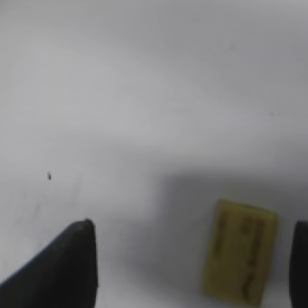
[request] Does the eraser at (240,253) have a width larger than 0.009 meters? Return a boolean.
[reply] True
